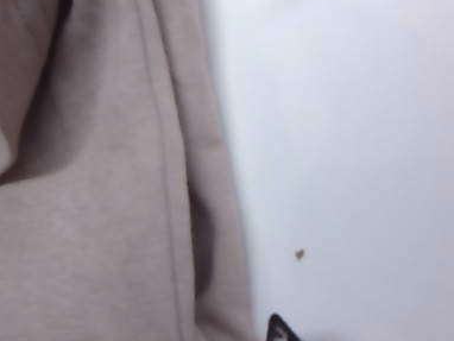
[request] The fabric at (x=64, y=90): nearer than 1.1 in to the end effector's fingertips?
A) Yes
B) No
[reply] B
